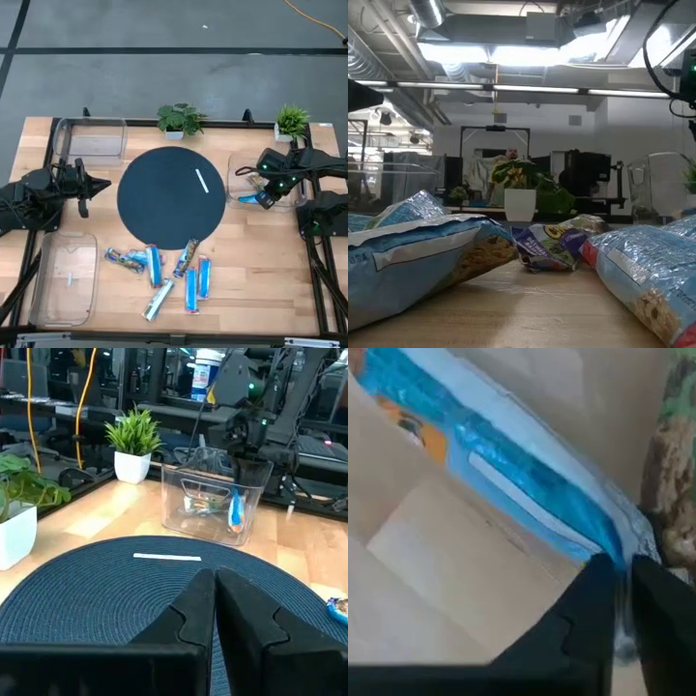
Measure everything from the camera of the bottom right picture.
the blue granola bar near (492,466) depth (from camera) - 0.119 m
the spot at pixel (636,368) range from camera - 0.137 m
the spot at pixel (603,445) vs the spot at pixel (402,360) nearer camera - the spot at pixel (402,360)
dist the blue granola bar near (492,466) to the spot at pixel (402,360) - 0.042 m
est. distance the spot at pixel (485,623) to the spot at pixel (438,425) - 0.094 m
